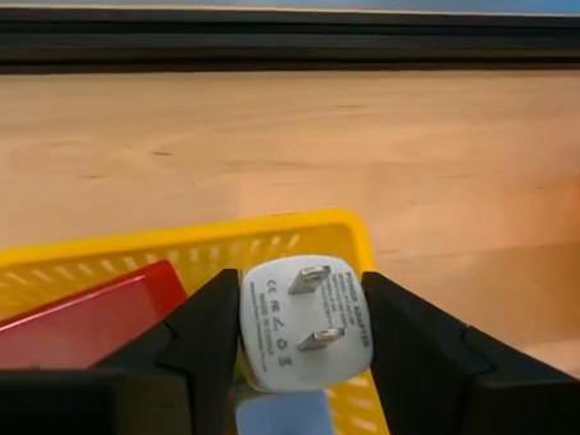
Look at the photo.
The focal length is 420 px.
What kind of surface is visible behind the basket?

A light brown surface with a wood grain is visible.

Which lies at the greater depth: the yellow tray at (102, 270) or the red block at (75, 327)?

The yellow tray

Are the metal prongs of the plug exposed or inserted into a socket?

The metal prongs are exposed.

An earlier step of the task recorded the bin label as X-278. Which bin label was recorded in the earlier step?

X-278

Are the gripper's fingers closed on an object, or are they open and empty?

The gripper's fingers are closed on an object.

